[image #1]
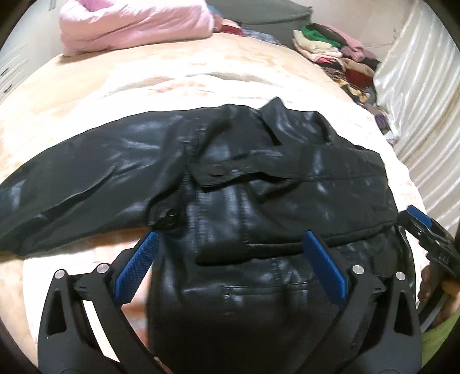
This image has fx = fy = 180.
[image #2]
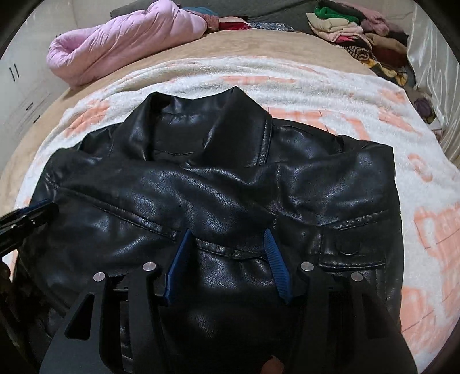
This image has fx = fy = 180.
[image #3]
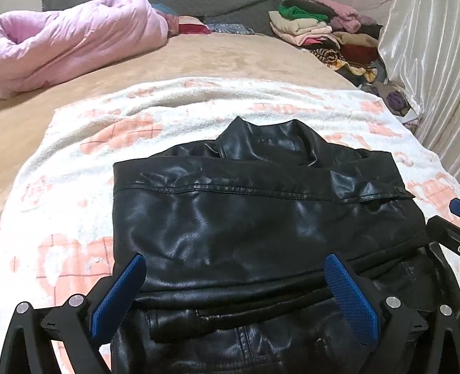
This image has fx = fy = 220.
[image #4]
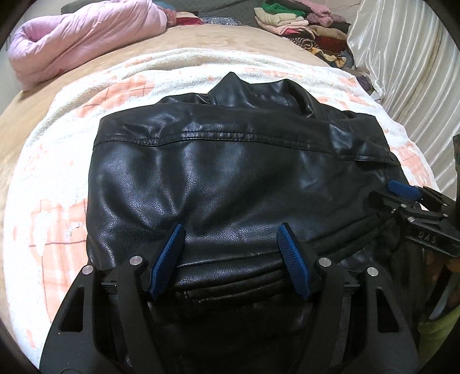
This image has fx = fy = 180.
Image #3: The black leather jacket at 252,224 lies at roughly 21.2 cm from the camera.
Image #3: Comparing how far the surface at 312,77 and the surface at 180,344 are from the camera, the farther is the surface at 312,77.
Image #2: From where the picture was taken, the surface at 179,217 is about 10.8 cm away.
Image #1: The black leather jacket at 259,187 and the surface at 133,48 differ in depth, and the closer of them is the black leather jacket at 259,187.
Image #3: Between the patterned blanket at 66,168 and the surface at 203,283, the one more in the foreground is the surface at 203,283.
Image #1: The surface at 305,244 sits 10.3 cm from the camera.
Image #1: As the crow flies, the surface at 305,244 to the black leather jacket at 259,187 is 8.8 cm.
